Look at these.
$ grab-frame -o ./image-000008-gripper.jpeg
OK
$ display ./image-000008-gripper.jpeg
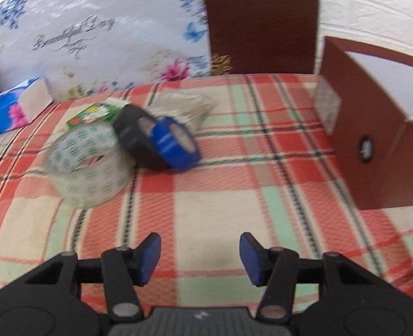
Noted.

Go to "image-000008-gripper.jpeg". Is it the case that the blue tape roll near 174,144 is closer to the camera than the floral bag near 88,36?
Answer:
Yes.
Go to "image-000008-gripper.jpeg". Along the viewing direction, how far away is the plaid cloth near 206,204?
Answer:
Around 220 millimeters.
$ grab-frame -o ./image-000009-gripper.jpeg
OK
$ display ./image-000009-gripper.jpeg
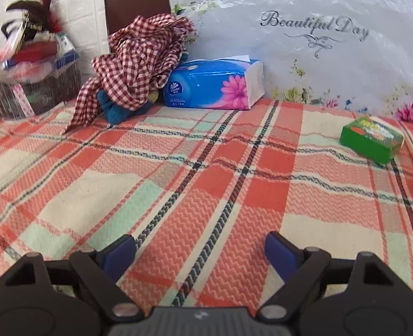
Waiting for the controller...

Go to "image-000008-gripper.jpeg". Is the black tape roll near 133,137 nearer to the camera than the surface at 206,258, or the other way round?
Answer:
Should be the surface at 206,258.
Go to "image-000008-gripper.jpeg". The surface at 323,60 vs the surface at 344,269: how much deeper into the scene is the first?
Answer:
My estimate is 185 millimeters.
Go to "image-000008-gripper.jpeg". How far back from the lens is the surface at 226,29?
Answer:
That's 383 millimeters.
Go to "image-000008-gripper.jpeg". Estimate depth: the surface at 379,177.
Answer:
Estimated at 170 millimeters.
